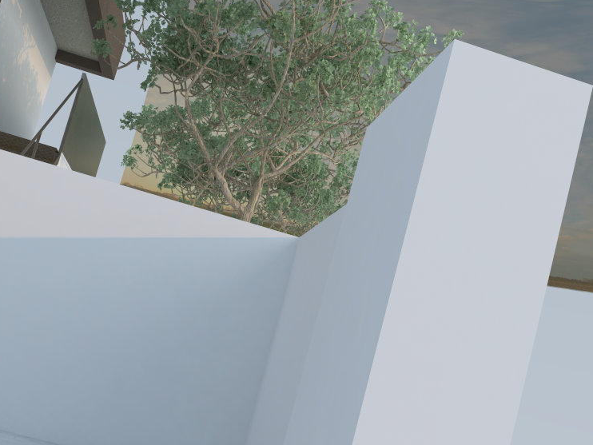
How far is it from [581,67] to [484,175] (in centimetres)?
1852

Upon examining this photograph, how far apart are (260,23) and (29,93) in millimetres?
4709

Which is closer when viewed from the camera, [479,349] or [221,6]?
[479,349]

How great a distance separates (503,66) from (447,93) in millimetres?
213

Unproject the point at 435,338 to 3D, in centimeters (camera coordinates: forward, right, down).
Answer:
(217, 43, 36)

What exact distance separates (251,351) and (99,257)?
5.01 ft

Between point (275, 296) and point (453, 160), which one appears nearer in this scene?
point (453, 160)

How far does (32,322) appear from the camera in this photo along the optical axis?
573 cm

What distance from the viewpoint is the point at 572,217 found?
58.9 ft

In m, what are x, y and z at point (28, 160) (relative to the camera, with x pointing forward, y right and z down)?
(5.94, -2.27, -0.52)

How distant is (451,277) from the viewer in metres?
2.21

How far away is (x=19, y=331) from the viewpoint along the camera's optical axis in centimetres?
570

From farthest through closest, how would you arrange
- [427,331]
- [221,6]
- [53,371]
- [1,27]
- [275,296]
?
[1,27] > [221,6] > [275,296] > [53,371] > [427,331]

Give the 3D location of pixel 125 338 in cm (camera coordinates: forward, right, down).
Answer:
(585, -145, 98)

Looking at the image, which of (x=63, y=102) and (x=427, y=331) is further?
(x=63, y=102)

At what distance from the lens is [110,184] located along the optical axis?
604cm

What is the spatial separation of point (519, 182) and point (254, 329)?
4.06m

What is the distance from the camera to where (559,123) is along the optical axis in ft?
7.73

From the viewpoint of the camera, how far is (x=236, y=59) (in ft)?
27.8

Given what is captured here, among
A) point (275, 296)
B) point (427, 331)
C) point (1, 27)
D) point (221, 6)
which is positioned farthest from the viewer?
point (1, 27)

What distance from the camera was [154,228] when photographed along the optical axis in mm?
6049

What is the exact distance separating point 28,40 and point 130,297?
5.74 metres

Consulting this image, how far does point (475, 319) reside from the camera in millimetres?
2200
